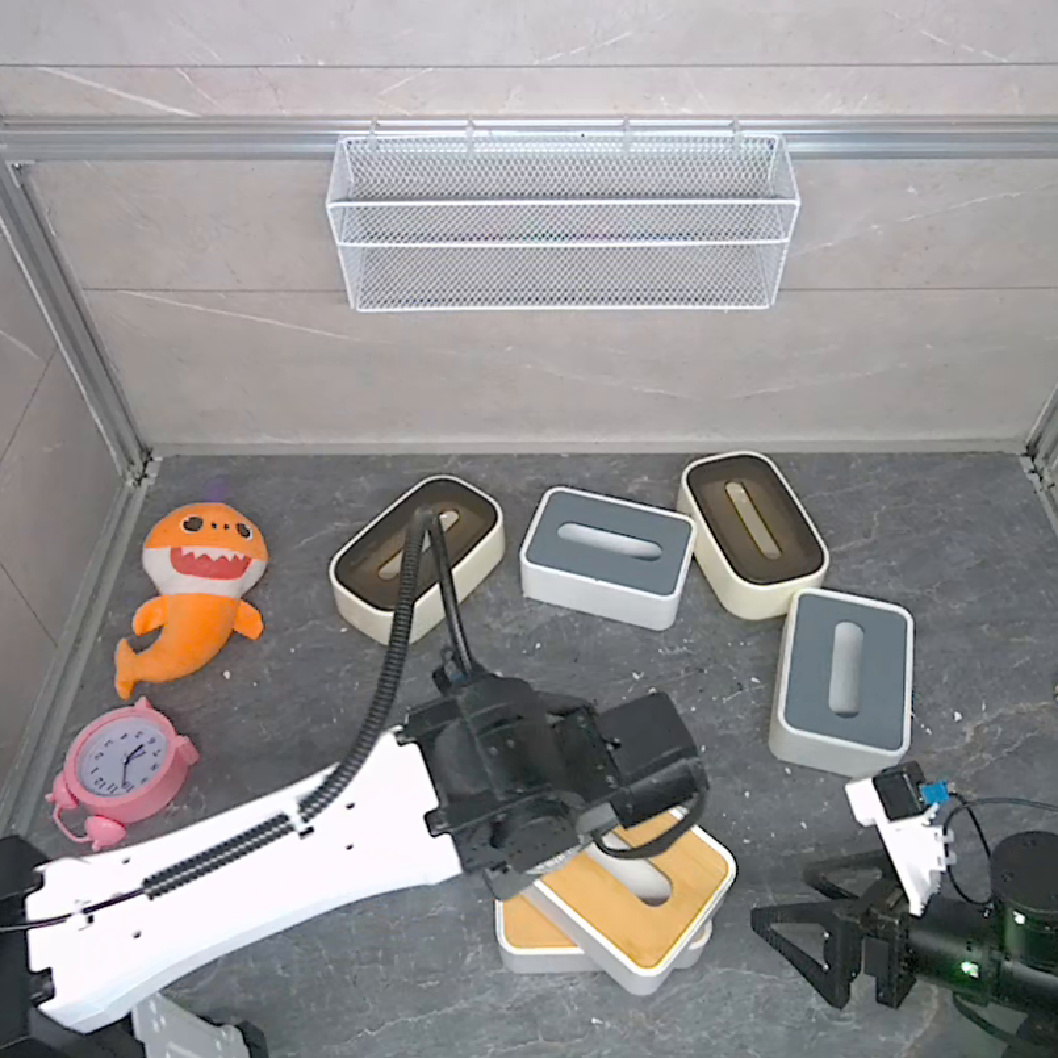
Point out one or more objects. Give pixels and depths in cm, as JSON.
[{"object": "cream tissue box brown lid", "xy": [759, 547], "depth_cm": 105.6}, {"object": "white tissue box grey lid", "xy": [607, 557], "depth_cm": 105.6}]
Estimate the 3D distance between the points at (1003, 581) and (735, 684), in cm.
35.9
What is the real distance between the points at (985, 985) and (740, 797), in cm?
33.8
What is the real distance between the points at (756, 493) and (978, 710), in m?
0.331
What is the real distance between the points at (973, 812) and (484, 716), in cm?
38.4
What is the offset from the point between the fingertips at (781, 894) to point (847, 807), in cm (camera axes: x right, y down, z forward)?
3.3, -7.9, -5.1
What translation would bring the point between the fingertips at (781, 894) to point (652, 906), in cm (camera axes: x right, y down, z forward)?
-9.1, 2.6, 4.5
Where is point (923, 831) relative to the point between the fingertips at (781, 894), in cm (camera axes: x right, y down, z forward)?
7.9, -6.8, -6.7
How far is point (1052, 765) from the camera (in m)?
0.960
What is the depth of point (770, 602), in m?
1.031
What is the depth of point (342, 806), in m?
0.431
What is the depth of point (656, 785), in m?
0.504
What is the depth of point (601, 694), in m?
1.006
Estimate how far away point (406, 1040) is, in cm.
79.8
